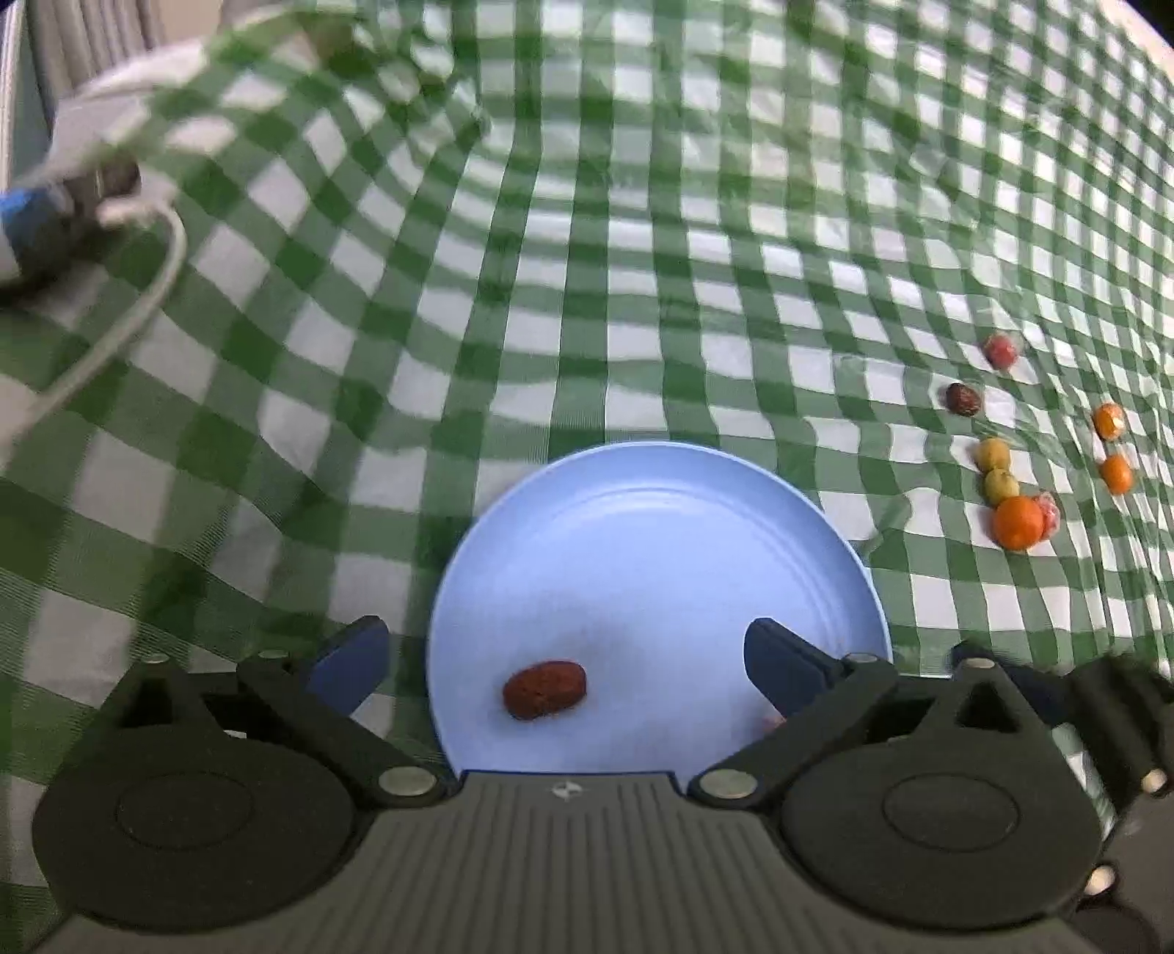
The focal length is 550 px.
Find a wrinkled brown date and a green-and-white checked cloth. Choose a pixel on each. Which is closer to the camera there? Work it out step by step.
Wrinkled brown date: at (552, 687), depth ≈ 19.9 cm
Green-and-white checked cloth: at (486, 240), depth ≈ 35.6 cm
Comparison: 19.9 < 35.6
Closer to the camera: wrinkled brown date
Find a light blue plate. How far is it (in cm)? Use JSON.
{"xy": [629, 561], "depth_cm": 24.4}
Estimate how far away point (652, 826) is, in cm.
5.2
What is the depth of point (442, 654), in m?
0.197
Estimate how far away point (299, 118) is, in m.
0.229
